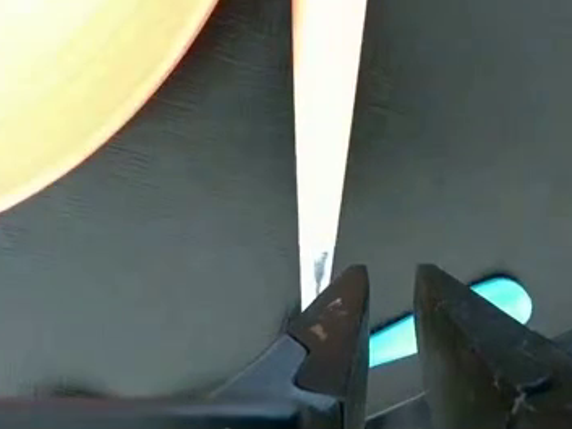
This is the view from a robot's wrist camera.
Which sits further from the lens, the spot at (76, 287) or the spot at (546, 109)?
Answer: the spot at (76, 287)
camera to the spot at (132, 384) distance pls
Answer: 18 centimetres
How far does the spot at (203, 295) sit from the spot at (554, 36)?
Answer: 13 centimetres
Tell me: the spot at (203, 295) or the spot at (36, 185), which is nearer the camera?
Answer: the spot at (36, 185)
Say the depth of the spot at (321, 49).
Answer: 12 centimetres
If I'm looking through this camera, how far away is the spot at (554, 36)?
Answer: 13 centimetres
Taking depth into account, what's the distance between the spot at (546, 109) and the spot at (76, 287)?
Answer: 15 centimetres
